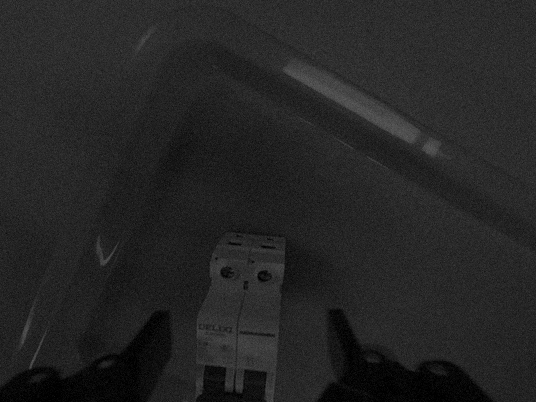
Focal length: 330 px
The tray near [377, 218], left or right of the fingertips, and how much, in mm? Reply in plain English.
With respect to the gripper tips, the lateral displacement of the tray near [377, 218] is 73 millimetres right.
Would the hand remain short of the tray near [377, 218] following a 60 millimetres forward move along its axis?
no
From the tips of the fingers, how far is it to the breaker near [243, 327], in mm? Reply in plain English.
The breaker near [243, 327] lies roughly 26 millimetres from the fingertips.
